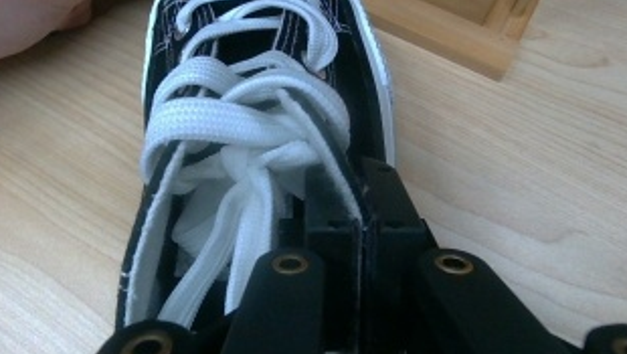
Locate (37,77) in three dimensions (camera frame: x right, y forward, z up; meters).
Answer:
(-0.148, 0.230, 0.053)

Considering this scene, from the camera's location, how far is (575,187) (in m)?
0.21

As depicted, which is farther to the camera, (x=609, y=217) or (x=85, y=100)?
(x=85, y=100)

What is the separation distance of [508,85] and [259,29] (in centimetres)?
14.4

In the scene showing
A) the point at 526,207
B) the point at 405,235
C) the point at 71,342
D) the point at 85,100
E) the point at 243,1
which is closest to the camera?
the point at 405,235

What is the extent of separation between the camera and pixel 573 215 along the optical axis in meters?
0.20

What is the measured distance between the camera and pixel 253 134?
0.336ft

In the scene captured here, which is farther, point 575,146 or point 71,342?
point 575,146

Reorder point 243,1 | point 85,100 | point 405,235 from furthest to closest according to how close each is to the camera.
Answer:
point 85,100 > point 243,1 > point 405,235

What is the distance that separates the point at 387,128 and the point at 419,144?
71 millimetres

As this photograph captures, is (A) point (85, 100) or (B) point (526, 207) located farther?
(A) point (85, 100)

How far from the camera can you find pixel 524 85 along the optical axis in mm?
226

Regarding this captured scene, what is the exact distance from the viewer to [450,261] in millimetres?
76

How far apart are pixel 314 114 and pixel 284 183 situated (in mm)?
20

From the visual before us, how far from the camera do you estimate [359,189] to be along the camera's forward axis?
0.09m

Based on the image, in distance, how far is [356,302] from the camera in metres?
0.08

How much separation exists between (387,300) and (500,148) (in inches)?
6.21

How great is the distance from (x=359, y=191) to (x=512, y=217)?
0.14 m

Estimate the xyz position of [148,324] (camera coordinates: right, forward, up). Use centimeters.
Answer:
(-2.3, 6.1, -2.1)

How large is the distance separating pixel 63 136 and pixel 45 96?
0.03 meters

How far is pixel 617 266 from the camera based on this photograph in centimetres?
19.5

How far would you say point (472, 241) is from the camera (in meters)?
0.20

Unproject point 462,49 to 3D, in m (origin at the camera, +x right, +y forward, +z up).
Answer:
(0.075, 0.224, 0.065)
